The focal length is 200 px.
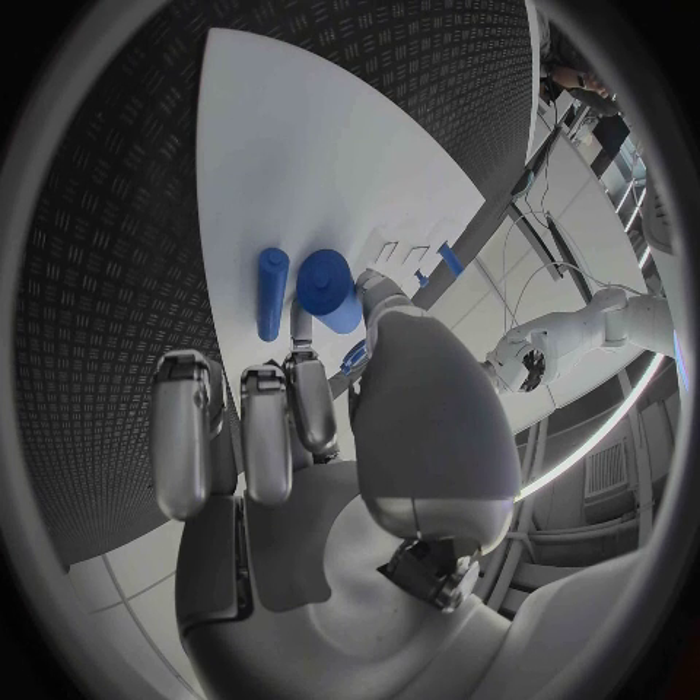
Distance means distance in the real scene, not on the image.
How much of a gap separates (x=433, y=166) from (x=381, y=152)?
0.204ft

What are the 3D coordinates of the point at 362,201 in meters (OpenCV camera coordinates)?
(0.010, -0.068, 0.102)

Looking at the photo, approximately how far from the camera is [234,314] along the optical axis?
9.7 cm

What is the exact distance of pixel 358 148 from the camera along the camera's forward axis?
72mm

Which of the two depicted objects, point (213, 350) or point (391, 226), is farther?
point (391, 226)

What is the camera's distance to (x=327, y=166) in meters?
0.07

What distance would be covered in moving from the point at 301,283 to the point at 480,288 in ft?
5.50

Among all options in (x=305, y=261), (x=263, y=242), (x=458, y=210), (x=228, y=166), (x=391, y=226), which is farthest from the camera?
(x=458, y=210)

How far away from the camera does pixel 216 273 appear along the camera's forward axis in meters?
0.07

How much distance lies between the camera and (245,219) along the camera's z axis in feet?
0.21

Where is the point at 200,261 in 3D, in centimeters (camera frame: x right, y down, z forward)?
(-6.2, -3.0, 6.7)

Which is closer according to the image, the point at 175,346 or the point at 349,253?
the point at 175,346

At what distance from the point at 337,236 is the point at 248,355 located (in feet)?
0.30

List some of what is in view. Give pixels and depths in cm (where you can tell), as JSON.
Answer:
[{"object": "long blue peg", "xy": [273, 292], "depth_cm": 8.6}, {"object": "short blue cylinder", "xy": [333, 288]}]

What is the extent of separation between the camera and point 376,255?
0.14 meters

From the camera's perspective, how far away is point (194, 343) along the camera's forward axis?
0.10m

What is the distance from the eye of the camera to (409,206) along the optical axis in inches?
5.24

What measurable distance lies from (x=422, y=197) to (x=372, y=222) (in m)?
0.06
